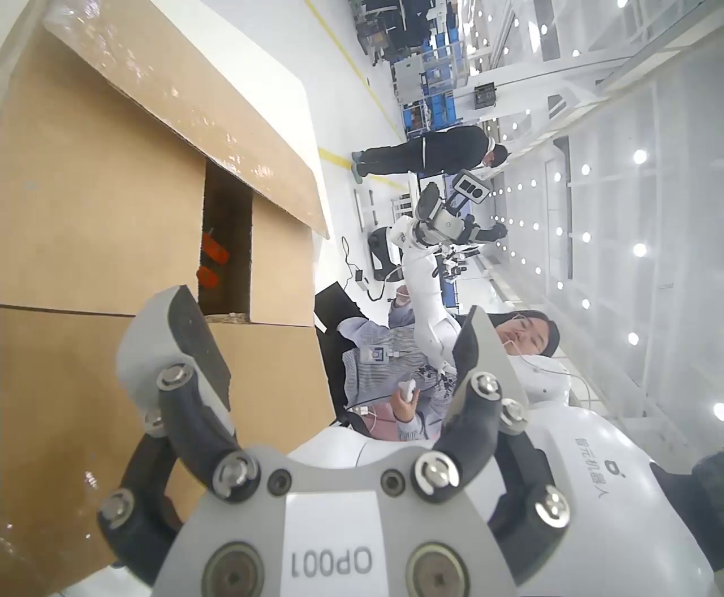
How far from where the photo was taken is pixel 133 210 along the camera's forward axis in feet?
0.543

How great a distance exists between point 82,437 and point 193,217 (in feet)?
0.508

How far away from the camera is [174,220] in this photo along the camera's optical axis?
191mm

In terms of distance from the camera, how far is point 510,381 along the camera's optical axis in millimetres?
83

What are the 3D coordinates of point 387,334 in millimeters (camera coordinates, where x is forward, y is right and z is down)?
(1079, 172, 163)

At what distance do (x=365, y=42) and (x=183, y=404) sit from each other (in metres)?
5.808

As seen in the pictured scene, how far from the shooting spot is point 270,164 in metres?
0.299

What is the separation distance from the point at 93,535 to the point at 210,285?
10.72 inches

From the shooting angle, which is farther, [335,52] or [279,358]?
[335,52]

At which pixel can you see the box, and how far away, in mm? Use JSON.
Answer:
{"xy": [102, 198], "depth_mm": 149}

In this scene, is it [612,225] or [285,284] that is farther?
[612,225]

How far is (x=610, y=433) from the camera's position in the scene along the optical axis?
0.359m

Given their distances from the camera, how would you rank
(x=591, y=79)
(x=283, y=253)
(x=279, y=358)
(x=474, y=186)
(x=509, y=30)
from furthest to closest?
(x=509, y=30)
(x=591, y=79)
(x=474, y=186)
(x=283, y=253)
(x=279, y=358)

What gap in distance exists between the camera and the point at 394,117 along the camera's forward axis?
5.978 meters

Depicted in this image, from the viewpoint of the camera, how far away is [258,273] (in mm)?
273

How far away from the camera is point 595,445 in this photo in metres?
0.336

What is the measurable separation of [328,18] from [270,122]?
3564 millimetres

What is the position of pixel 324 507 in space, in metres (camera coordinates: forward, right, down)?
(0.054, -0.004, 0.044)
